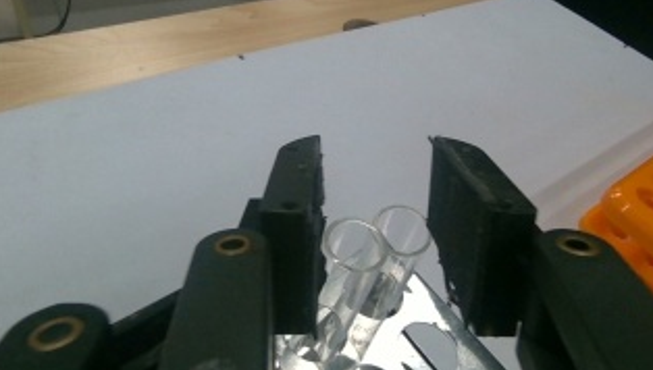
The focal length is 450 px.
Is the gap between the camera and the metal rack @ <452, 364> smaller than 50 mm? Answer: No.
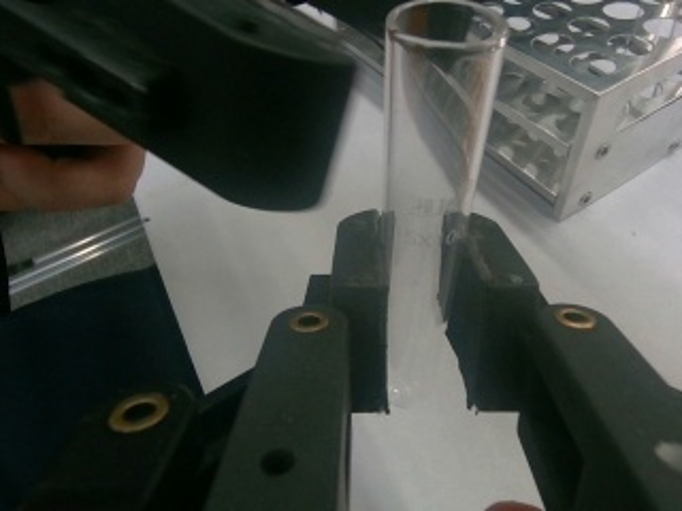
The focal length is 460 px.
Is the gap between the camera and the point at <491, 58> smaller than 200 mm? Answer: Yes.
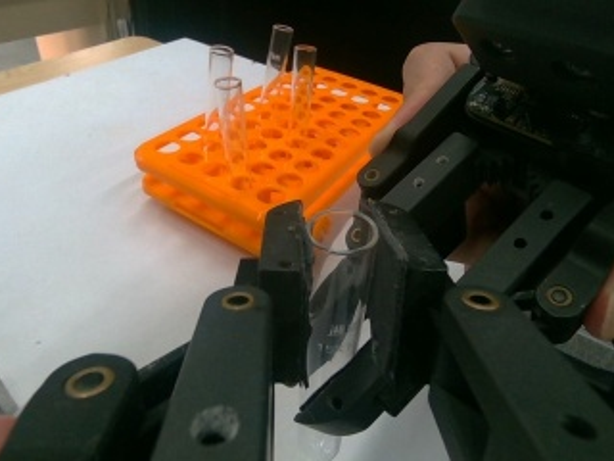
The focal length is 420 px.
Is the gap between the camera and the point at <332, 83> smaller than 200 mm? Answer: No.
